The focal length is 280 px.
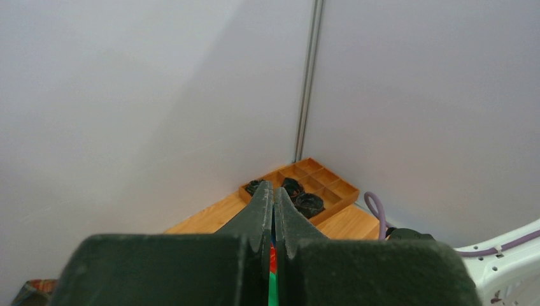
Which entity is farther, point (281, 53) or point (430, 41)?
point (281, 53)

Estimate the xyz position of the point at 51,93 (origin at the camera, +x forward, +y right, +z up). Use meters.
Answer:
(0.490, -0.402, 0.112)

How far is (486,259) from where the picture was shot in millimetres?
368

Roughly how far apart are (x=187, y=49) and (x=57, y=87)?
0.890 ft

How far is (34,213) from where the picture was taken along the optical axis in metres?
0.551

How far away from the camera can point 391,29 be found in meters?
0.773

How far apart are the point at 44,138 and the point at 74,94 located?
0.329ft

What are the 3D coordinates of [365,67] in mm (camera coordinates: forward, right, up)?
(865, 285, 277)

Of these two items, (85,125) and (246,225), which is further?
(85,125)

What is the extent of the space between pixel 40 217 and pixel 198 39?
0.511 metres

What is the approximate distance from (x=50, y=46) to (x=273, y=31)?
1.785ft

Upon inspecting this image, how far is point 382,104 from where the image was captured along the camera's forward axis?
2.852ft

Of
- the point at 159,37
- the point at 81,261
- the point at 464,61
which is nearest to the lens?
the point at 81,261

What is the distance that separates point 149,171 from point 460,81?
32.95 inches

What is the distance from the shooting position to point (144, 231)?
0.777 meters

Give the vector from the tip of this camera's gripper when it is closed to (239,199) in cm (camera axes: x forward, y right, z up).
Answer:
(82.3, -12.6, -13.4)

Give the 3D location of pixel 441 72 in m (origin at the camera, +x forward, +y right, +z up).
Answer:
(0.727, 0.445, 0.222)

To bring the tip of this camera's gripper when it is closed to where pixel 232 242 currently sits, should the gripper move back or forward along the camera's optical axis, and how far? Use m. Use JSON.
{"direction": "back", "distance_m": 0.112}

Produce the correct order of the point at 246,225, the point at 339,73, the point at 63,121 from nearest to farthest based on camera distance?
1. the point at 246,225
2. the point at 63,121
3. the point at 339,73

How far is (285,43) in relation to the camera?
866 millimetres

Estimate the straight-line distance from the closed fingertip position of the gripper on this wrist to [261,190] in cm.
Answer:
1.8

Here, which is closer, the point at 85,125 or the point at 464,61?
the point at 85,125

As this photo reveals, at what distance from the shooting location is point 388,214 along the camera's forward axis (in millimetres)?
990

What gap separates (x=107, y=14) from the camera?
50.1 cm

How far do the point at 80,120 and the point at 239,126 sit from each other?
1.422 ft

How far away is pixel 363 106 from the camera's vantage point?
914 mm

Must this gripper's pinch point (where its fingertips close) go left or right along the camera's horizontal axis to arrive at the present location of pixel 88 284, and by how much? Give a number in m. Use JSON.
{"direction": "left", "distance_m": 0.020}
